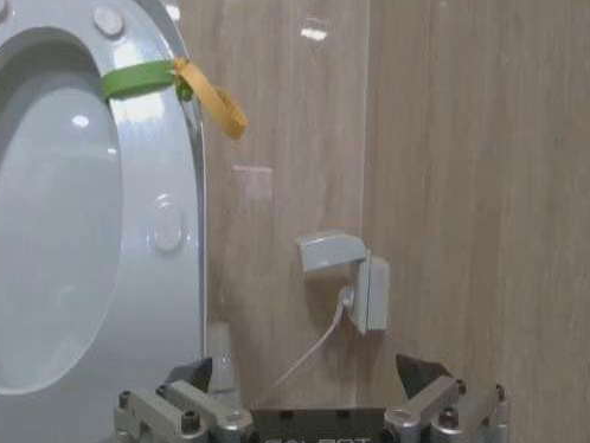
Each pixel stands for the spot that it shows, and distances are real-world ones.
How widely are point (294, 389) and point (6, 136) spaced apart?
1.809 feet

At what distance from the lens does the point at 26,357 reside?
42.4 cm

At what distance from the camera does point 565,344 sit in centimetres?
34.0

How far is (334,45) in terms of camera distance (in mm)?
808

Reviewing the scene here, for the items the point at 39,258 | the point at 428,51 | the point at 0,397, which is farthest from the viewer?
the point at 428,51

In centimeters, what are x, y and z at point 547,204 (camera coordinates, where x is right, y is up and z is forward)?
(24.4, 1.2, 37.0)

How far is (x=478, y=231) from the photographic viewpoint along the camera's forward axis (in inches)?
18.90

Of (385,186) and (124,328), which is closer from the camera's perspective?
(124,328)

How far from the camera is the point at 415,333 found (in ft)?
2.069

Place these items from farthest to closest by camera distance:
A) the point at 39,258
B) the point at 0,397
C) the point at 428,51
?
the point at 428,51 → the point at 39,258 → the point at 0,397

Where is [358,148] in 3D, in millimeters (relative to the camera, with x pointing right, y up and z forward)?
(132, 111, 797)

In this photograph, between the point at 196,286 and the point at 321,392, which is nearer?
the point at 196,286

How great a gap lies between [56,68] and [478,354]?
0.579 meters

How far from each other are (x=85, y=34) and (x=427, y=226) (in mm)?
510

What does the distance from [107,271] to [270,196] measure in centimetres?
37.2

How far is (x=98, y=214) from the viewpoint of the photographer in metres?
0.462

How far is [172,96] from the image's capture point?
0.447 metres

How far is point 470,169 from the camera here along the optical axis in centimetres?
50.1

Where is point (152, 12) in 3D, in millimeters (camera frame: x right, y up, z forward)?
(-177, 195, 492)

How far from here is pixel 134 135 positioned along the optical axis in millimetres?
429

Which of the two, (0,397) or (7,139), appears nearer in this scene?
(0,397)

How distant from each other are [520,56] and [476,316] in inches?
8.94

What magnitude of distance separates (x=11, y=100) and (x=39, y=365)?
0.776ft
